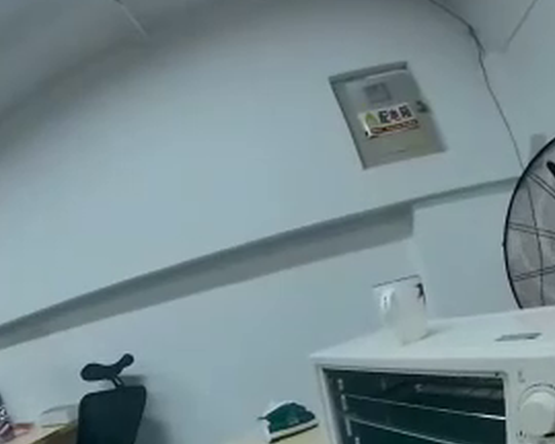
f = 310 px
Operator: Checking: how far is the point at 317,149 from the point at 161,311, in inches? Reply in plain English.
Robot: distance from the point at 317,149 to the point at 161,311 is roughly 45.7 in
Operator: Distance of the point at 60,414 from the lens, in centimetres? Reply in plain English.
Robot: In this image, the depth of the point at 60,414 is roughly 129.9 cm.
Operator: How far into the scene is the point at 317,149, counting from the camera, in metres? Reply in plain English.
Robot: Measured from the camera, the point at 317,149 is 1.581 m away.
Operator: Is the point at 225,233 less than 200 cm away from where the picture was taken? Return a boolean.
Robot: True
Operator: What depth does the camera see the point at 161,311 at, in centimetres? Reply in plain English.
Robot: The camera sees the point at 161,311 at a depth of 157.1 cm.
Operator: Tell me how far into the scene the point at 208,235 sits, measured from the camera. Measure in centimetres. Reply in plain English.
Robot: The depth of the point at 208,235 is 151.2 cm.
